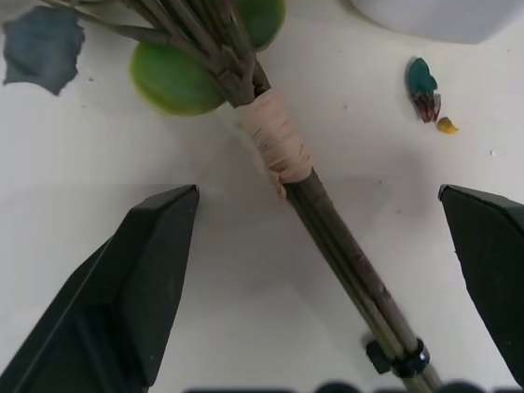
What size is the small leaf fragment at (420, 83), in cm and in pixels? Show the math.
Real span ≈ 2.4 cm
Edges: (412, 59), (433, 122)
Apparent span = √((433 − 412)² + (122 − 59)²) = 66 px
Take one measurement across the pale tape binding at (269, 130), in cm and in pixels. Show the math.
Real span ≈ 2.5 cm
Edges: (253, 102), (299, 180)
Apparent span = √((299 − 253)² + (180 − 102)²) = 91 px
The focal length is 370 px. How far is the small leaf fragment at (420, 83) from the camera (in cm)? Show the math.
Depth = focal length × real span / apparent span = 370 × 2.4 / 66 = 13.5 cm
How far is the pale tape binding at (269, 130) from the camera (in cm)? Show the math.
Depth = focal length × real span / apparent span = 370 × 2.5 / 91 = 10.2 cm
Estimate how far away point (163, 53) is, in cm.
10.2
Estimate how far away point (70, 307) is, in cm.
6.0
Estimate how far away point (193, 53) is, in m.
0.097
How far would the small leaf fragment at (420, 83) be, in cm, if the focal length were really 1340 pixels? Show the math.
Depth = focal length × real span / apparent span = 1340 × 2.4 / 66 = 48.7 cm
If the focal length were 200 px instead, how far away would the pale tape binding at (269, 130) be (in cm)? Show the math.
Depth = focal length × real span / apparent span = 200 × 2.5 / 91 = 5.5 cm
